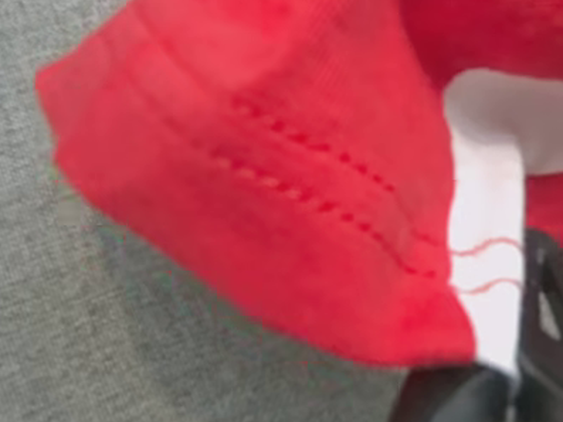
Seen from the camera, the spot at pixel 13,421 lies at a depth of 4.5 in.
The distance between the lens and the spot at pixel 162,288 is 4.9 in.
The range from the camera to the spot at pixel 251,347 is 4.6 in.
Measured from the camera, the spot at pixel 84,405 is 4.5 in away.
